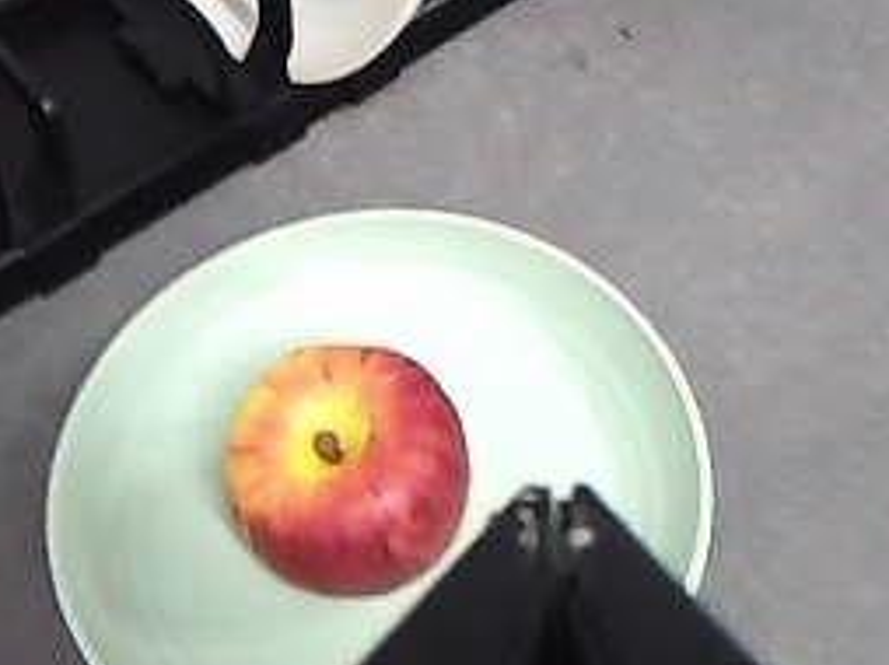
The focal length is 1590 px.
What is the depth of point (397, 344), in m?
0.539
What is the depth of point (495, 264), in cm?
54.7
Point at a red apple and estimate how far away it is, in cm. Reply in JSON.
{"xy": [344, 453], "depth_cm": 45.5}
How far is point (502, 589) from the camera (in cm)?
10.9
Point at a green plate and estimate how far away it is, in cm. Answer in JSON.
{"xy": [204, 645], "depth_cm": 47.7}
